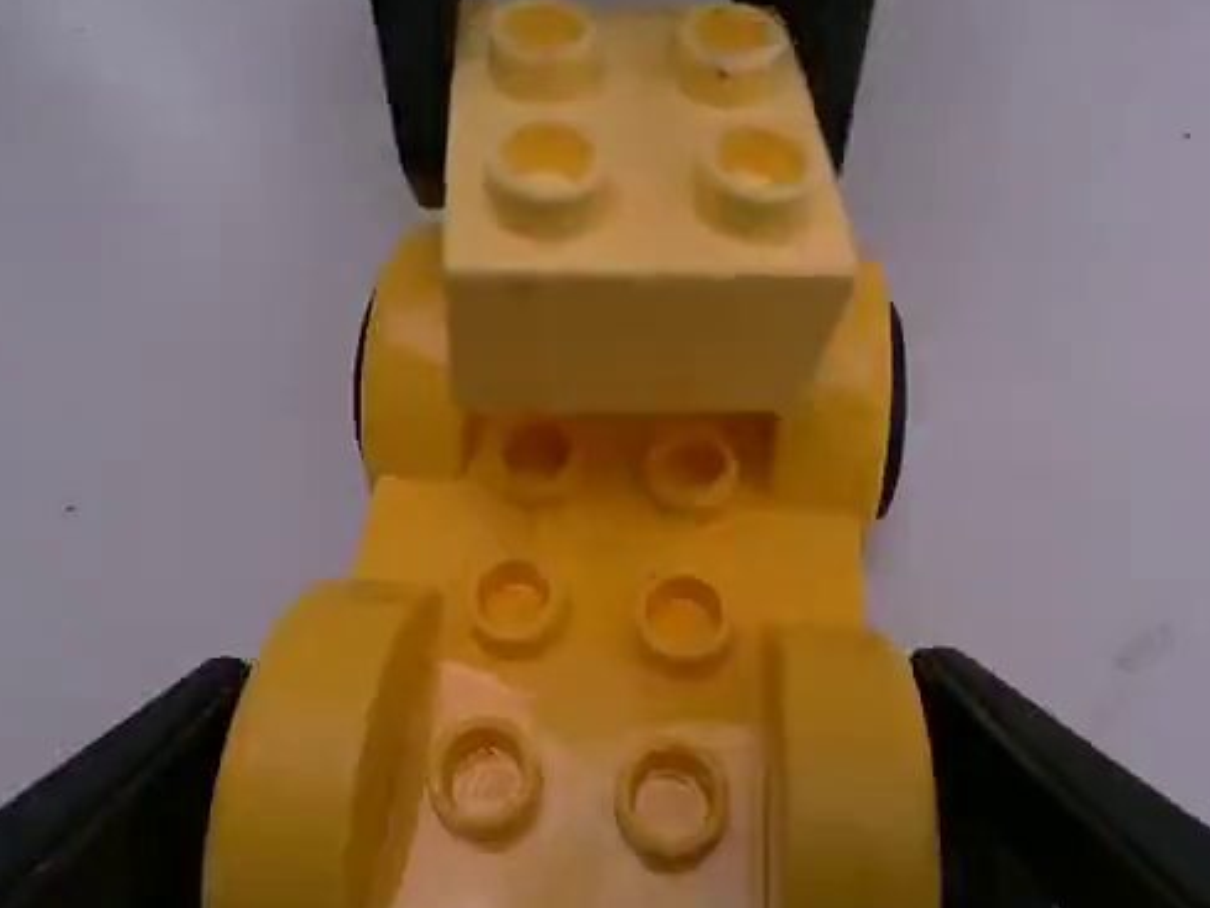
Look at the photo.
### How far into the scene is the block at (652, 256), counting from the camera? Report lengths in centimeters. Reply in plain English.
Relative to the camera, the block at (652, 256) sits at a depth of 7.3 cm.

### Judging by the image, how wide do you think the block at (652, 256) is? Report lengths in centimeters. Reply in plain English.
The true width of the block at (652, 256) is 3.1 cm.

